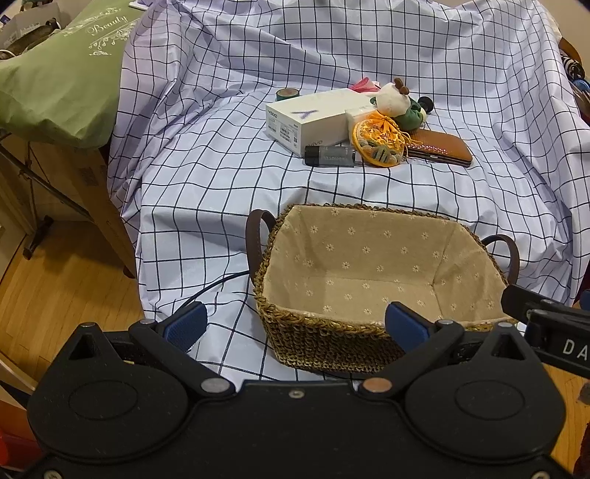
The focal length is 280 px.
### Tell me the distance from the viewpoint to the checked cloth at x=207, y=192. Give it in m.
0.346 metres

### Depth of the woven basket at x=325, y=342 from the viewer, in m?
0.188 metres

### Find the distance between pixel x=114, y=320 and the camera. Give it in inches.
30.9 inches

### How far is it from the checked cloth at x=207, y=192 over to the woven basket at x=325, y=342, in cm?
25.1 centimetres

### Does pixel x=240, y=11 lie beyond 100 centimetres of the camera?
nope

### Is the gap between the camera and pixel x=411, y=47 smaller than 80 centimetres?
yep

